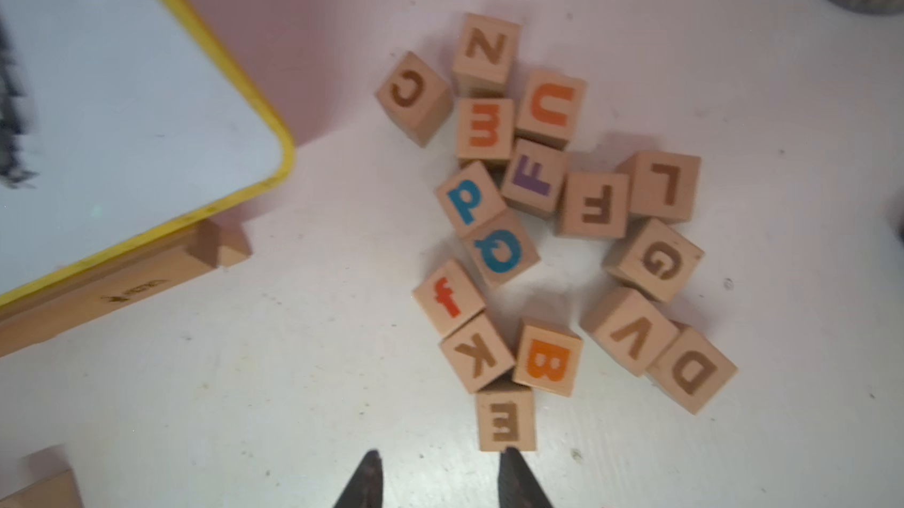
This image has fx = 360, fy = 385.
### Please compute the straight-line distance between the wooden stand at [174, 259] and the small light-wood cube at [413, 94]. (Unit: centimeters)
14.8 cm.

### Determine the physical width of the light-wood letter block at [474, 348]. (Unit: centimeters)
3.0 cm.

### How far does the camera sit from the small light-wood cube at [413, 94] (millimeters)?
199 mm.

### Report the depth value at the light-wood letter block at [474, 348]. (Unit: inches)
7.5 in.

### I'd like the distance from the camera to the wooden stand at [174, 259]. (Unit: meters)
0.182 m.

